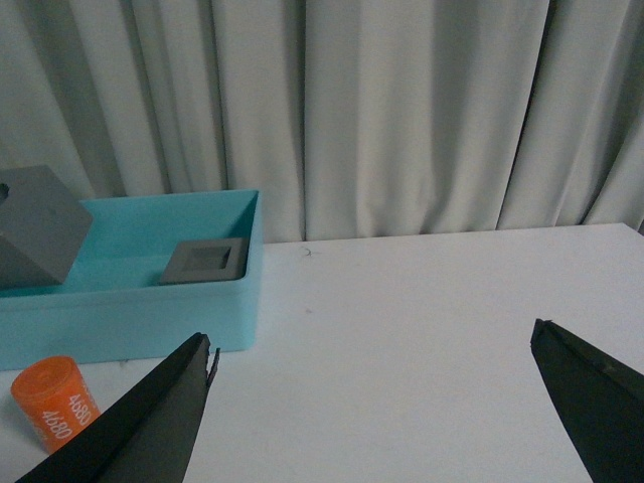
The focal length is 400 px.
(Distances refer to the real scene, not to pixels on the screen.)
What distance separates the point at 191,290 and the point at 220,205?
0.756 ft

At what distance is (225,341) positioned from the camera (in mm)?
450

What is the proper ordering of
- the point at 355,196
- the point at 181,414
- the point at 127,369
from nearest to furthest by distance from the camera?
1. the point at 181,414
2. the point at 127,369
3. the point at 355,196

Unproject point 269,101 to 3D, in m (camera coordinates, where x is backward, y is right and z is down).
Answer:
(-0.539, -0.072, -0.196)

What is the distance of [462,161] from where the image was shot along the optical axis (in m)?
0.601

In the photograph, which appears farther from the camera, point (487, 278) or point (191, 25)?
point (487, 278)

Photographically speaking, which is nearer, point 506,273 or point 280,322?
point 280,322

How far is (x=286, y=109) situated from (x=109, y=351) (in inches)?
14.72

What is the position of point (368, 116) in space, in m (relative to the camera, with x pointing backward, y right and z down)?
(-0.551, 0.064, -0.179)

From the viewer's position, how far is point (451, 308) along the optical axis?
52.2 centimetres

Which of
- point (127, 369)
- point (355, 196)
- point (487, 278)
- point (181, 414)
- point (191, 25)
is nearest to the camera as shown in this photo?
point (181, 414)

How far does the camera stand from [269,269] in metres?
0.606

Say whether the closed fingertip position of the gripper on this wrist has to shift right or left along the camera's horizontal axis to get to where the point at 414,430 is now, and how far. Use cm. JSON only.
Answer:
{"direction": "right", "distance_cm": 7.8}

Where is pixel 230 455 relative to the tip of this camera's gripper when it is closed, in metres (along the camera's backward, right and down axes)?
(-0.257, -0.090, 0.165)

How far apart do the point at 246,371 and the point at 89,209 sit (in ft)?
1.181

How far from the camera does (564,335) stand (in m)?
0.090

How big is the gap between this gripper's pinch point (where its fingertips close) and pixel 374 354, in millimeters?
374

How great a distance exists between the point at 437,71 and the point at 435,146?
0.355 feet

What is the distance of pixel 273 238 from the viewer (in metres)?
0.668

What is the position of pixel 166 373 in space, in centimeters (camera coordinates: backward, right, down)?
(-8.2, -3.2, 2.6)

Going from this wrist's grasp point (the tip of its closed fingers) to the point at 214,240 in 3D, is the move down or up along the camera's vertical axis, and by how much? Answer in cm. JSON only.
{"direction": "up", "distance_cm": 2.9}

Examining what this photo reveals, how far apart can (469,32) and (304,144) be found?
0.257 m

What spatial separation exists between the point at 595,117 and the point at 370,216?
1.180 feet

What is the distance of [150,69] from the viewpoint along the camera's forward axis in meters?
0.507

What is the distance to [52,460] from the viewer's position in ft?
0.204

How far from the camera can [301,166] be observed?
1.977 ft

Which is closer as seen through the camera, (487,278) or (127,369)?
(127,369)
